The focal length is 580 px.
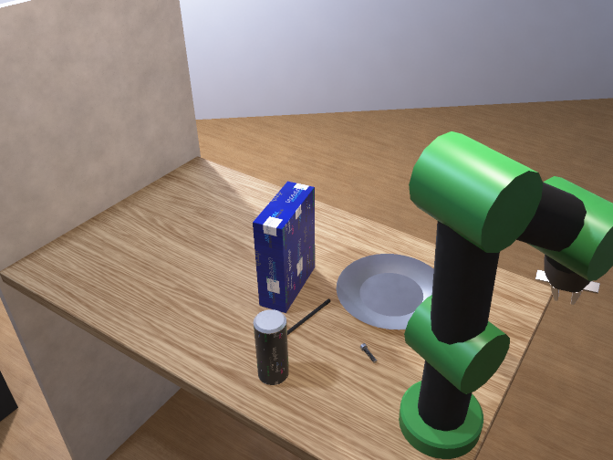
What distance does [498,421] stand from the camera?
5.933 ft

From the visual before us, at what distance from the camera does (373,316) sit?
1.103 m

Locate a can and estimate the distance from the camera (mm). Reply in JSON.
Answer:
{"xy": [271, 347], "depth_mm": 929}

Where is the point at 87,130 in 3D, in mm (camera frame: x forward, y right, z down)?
(1303, -479, -217)

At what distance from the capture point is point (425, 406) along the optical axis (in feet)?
2.835

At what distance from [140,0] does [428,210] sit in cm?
95.7

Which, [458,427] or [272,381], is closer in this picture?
[458,427]

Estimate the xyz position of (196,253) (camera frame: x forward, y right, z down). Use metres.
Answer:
(1.283, -0.239, 0.051)

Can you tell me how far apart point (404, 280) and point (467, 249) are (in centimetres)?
55.3

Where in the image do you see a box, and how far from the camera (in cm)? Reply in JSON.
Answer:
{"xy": [285, 245], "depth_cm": 103.8}

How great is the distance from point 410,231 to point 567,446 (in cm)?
116.5

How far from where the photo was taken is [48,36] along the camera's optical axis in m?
1.157

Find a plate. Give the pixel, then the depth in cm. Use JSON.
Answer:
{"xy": [385, 288], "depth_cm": 117.4}

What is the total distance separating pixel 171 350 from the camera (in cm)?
105.9

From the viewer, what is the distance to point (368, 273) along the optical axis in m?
1.209

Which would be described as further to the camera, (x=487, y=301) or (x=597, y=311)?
(x=597, y=311)

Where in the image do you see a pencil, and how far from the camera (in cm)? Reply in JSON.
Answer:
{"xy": [308, 316], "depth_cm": 111.0}

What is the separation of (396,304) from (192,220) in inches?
21.17

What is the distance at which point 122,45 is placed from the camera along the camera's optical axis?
4.277 feet

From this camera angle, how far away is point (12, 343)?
212.3cm

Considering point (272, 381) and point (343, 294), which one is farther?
point (343, 294)
